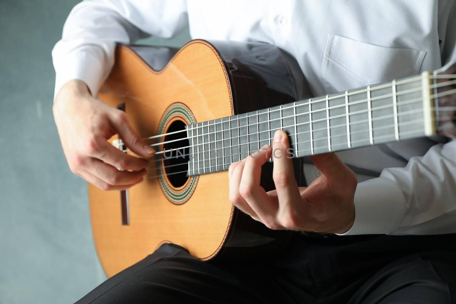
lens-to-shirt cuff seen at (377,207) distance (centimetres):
89.5
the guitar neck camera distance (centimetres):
72.1
